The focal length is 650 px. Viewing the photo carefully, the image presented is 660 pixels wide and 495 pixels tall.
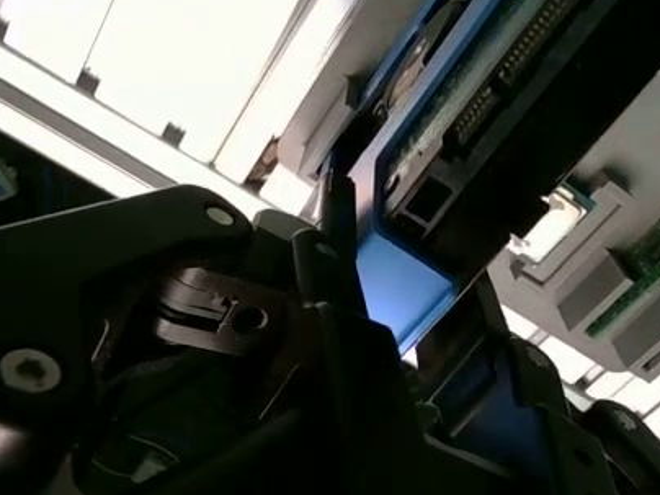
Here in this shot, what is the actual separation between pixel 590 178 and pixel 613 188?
0.037 ft

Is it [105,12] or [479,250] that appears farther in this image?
[105,12]

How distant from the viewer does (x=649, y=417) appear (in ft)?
1.122

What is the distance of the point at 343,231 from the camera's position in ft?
0.430

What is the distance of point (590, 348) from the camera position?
31.1cm

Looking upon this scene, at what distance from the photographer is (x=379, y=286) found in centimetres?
12.7

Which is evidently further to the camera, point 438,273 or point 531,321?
point 531,321

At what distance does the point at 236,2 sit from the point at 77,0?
2.46 inches

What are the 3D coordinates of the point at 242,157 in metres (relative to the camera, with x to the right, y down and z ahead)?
(-0.038, -0.039, 0.286)

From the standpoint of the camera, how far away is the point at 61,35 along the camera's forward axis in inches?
10.42

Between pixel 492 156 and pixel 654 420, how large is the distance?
11.46 inches

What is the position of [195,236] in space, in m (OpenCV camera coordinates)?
(-0.021, -0.002, 0.103)

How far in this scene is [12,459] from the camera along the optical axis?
0.064m

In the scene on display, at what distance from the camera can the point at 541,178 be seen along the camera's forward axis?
0.389 feet

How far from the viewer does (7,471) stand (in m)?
0.065

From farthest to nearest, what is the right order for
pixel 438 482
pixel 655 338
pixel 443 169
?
pixel 655 338 > pixel 443 169 > pixel 438 482

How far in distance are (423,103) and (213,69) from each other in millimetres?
145

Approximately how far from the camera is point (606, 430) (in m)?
0.115

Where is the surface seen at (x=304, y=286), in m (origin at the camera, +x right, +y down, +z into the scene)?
(-0.004, 0.006, 0.105)

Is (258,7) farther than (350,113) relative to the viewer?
Yes

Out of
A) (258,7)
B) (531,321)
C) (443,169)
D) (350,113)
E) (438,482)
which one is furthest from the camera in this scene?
(531,321)

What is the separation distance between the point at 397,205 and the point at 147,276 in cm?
5.2

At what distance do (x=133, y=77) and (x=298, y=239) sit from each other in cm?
18.3
